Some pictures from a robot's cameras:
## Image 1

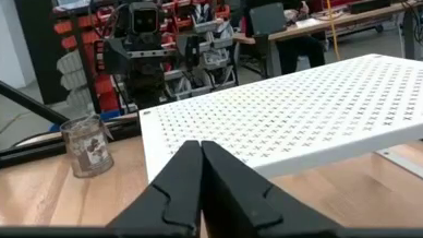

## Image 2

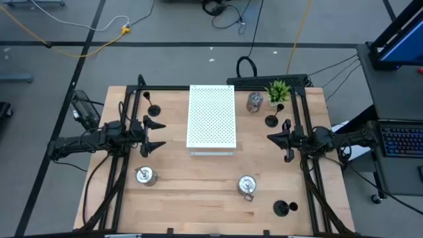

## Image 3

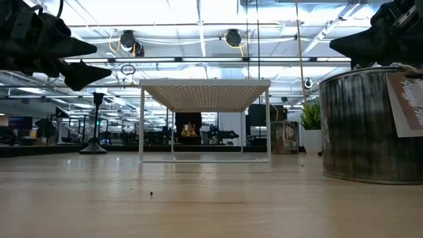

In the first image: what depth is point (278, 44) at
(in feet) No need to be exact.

9

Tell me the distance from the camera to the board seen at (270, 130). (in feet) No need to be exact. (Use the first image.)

1

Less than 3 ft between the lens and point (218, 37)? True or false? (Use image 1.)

false

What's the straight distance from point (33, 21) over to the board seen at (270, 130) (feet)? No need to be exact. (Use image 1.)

12

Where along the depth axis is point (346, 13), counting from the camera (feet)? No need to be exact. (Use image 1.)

8

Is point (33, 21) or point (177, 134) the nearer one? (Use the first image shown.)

point (177, 134)

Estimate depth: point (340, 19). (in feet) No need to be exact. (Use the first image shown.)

8

